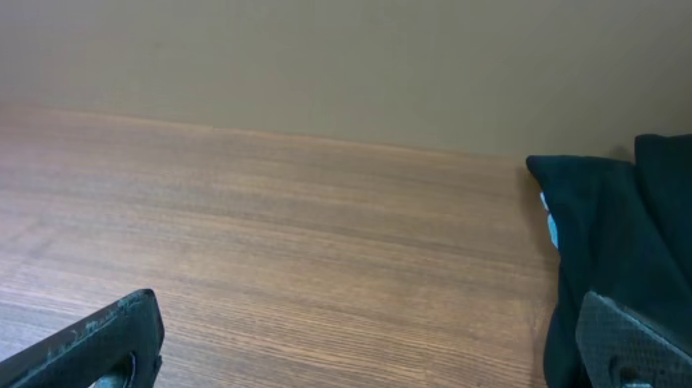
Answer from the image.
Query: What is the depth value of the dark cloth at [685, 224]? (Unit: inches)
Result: 13.0
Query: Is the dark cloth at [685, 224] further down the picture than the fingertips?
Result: no
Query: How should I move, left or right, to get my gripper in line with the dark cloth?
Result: right
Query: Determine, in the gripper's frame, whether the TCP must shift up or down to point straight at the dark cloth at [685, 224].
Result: down
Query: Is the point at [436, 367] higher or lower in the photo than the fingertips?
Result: lower
